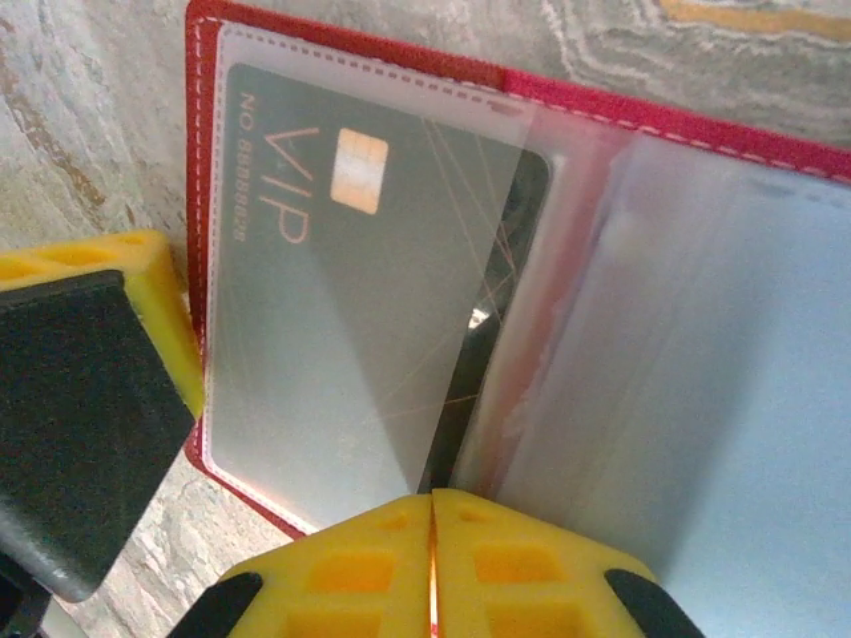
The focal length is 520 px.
Prompt: Robot, is the black VIP credit card at (333, 293) under 3.1 cm from your finger tips?
A: No
B: Yes
Response: A: No

Prompt: Left or right: where is the open red card holder at (572, 100) relative to the jaws?
A: left
B: right
Response: B: right

Prompt: For this image, determine the depth of the open red card holder at (572, 100).
A: 11.3 cm
B: 6.7 cm
C: 19.0 cm
D: 32.0 cm
Response: B: 6.7 cm

